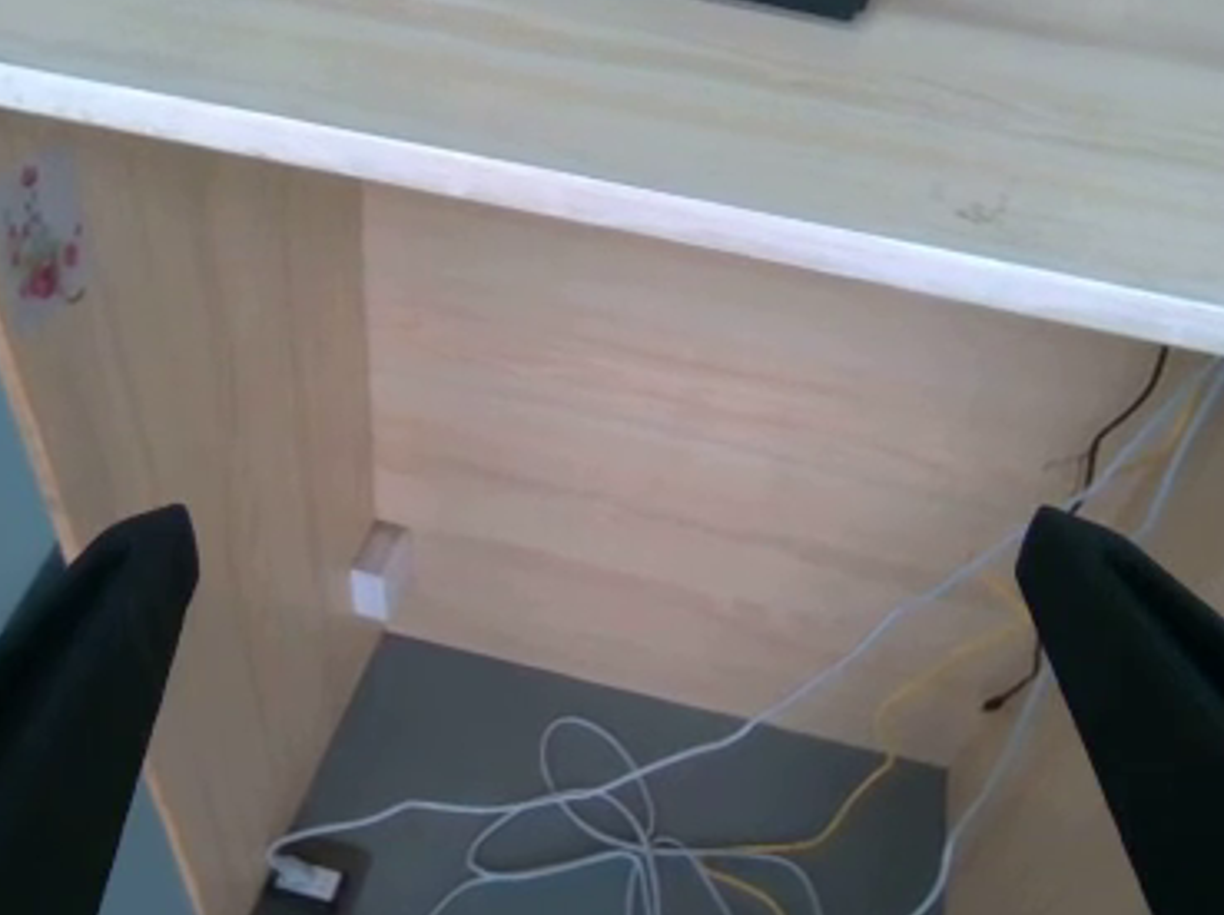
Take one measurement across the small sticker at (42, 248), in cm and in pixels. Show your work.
Physical size ≈ 7.2 cm
Edges: (26, 164), (54, 307)
Apparent size = √((54 − 26)² + (307 − 164)²) = 146 px
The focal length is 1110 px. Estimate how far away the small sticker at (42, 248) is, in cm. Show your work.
Distance = focal length × physical size / apparent size = 1110 × 7.2 / 146 = 54.7 cm
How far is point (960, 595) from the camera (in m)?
1.119
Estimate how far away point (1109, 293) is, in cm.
37.0
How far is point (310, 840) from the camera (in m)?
1.226
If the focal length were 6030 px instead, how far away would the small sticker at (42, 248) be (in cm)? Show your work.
Distance = focal length × physical size / apparent size = 6030 × 7.2 / 146 = 297.4 cm
